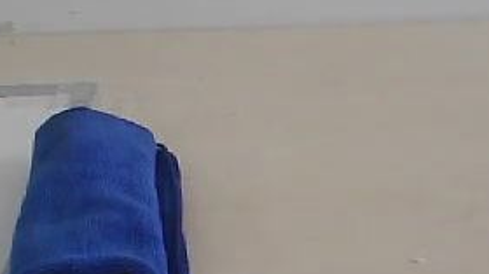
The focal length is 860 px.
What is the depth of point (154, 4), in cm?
64.4
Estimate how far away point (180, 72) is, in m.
0.608
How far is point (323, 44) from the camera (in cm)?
63.9
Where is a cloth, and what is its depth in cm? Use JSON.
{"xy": [100, 269], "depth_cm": 37.0}
